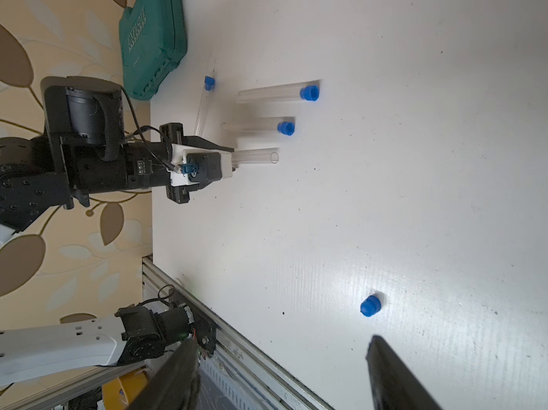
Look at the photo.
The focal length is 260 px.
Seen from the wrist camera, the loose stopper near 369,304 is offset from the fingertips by 9.3 centimetres right.
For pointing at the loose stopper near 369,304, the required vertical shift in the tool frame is down.
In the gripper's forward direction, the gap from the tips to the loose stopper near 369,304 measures 13.6 centimetres.
